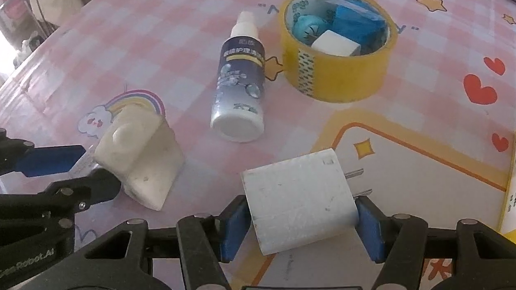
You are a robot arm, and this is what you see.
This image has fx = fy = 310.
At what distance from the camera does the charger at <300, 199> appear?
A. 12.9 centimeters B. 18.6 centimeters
A. 12.9 centimeters

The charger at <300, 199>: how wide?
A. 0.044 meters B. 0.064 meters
A. 0.044 meters

